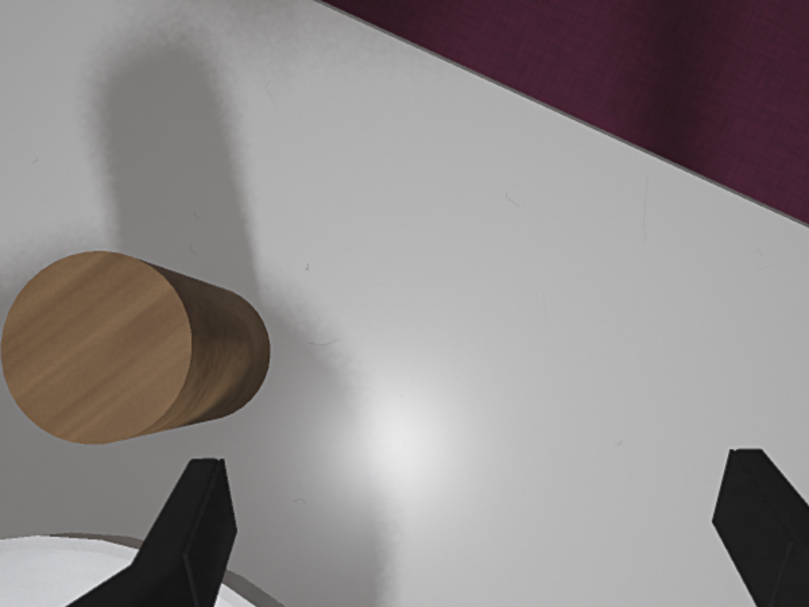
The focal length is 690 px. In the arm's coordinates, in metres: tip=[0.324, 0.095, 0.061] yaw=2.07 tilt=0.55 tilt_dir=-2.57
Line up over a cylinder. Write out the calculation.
Cylinder: pixel (128, 350)
Spot straight below the gripper: (464, 430)
Gap right in the image ≈ -0.084 m
Gap up in the image ≈ 0.028 m
Image right, in the arm's axes = (cos(yaw), sin(yaw)) = (cos(2.07), sin(2.07)) = (-0.479, 0.878)
Image up, in the arm's axes = (-sin(yaw), cos(yaw)) = (-0.878, -0.479)
Move = gap right × image right + gap up × image up = -0.084 × (-0.479, 0.878) + 0.028 × (-0.878, -0.479) = (0.016, -0.087) m
Target = tip + move = (0.324, 0.095) + (0.016, -0.087) = (0.340, 0.008) m
Length of the move = √(0.016² + (-0.087)²) = 0.088 m
Already lined up (within 0.02 m)? 0.088 ≥ 0.02, so no
